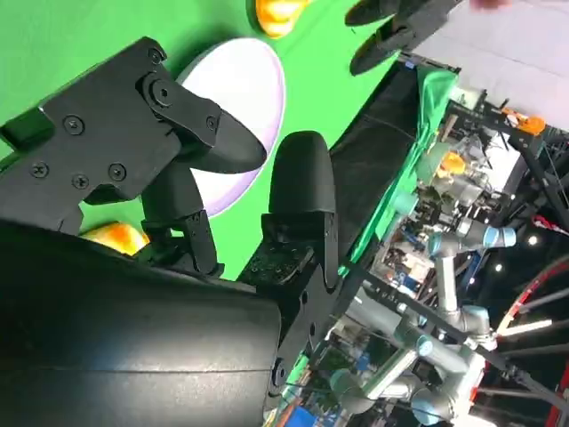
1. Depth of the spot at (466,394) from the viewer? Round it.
Somewhere near 110 centimetres.
